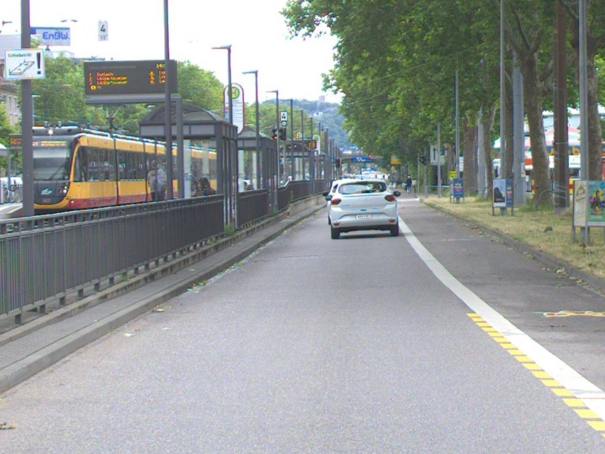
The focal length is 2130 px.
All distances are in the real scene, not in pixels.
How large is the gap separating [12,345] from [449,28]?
62.8 meters

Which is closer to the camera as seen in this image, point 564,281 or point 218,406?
point 218,406

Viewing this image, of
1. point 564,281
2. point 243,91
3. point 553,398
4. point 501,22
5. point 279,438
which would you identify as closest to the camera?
point 279,438

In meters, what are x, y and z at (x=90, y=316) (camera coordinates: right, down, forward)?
(-2.18, 0.92, 22.00)

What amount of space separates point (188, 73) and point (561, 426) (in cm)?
2354

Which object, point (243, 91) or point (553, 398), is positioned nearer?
point (553, 398)

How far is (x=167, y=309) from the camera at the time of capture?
24.8 meters

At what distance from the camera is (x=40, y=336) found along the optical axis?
18.8 meters

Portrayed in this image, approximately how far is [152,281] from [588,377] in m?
11.8

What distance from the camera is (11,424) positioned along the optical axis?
1341 centimetres

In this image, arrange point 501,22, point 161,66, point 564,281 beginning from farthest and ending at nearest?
point 501,22 > point 161,66 > point 564,281

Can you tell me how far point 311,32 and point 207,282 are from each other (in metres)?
28.9

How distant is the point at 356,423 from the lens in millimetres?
13986

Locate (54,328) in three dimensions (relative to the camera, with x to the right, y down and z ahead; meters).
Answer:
(-2.28, 0.93, 19.68)

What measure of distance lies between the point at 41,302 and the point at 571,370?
5.07 meters

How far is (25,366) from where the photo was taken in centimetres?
1648

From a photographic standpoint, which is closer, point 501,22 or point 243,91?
point 243,91

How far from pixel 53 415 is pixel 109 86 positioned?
81.7ft

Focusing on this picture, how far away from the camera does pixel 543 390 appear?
16.1 meters

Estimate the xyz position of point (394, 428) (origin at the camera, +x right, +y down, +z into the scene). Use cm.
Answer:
(59, 127, 1360)

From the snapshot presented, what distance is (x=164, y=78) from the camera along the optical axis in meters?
38.5

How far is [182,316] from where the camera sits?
2445cm

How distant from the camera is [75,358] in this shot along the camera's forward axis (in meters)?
17.6
